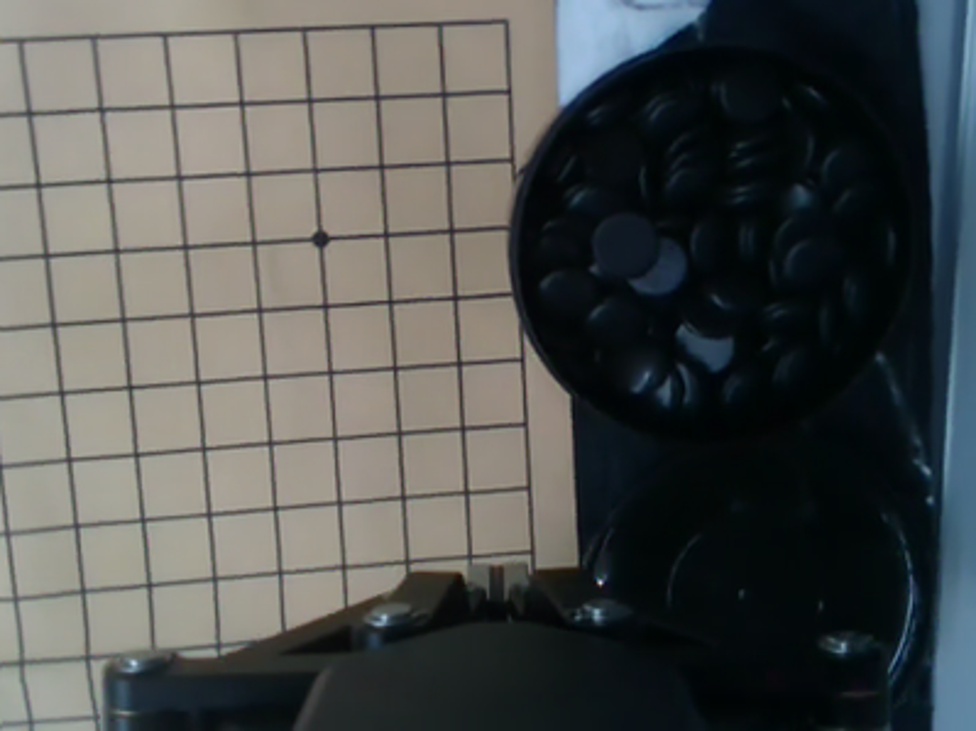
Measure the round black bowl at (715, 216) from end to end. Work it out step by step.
Real size ≈ 12.6 cm
Opposite edges: (613, 417), (806, 71)
Apparent size = sqrt((806 - 613)^2 + (417 - 71)^2) = 396 px
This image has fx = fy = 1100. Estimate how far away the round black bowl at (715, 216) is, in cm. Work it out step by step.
Depth = focal length * real size / apparent size = 1100 * 12.6 / 396 = 35.0 cm
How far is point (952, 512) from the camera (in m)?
0.414
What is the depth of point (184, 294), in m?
0.376
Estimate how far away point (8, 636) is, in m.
0.385
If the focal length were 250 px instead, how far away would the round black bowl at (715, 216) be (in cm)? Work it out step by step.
Depth = focal length * real size / apparent size = 250 * 12.6 / 396 = 8.0 cm
